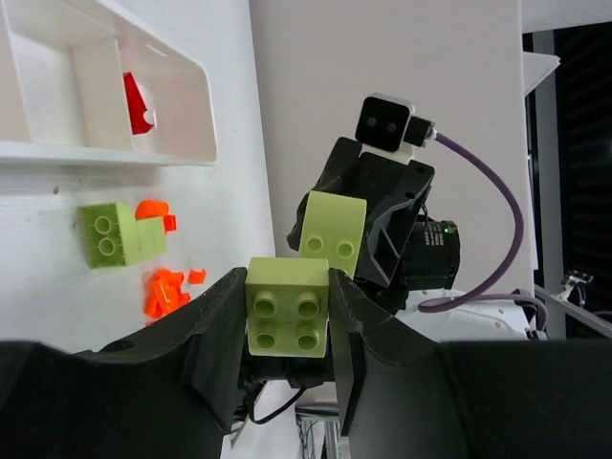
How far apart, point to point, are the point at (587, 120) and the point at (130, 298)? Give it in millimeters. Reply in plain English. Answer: The estimated distance from the point at (130, 298) to the point at (587, 120) is 3696 mm.
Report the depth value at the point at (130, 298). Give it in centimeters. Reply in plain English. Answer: In camera coordinates, the point at (130, 298) has a depth of 31.8 cm.
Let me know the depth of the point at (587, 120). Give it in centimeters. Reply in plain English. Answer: The z-distance from the camera to the point at (587, 120) is 296.3 cm.
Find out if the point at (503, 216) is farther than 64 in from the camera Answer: nope
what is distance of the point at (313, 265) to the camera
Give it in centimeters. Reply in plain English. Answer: The camera is separated from the point at (313, 265) by 14.9 cm.
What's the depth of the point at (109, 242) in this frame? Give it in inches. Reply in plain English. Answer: The point at (109, 242) has a depth from the camera of 10.7 in.
